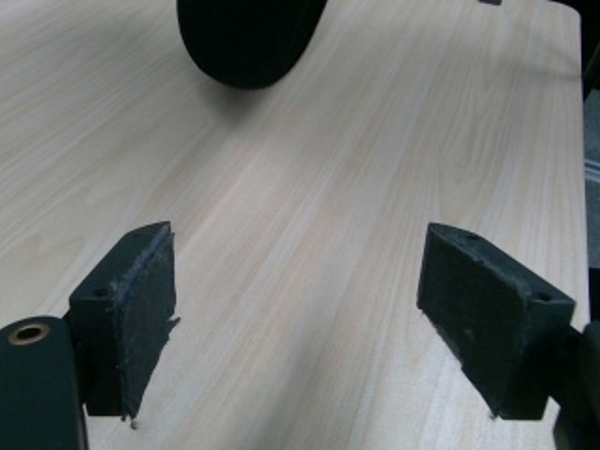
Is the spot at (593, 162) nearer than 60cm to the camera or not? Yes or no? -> No.
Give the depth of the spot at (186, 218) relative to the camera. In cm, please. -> 21.4cm.
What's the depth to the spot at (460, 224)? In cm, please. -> Close to 23.1cm.
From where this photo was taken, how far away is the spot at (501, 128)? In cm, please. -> The camera is 29.2cm from the spot at (501, 128).
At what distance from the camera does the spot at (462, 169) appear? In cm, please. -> I'd estimate 26.0cm.
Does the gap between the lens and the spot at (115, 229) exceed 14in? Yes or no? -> No.
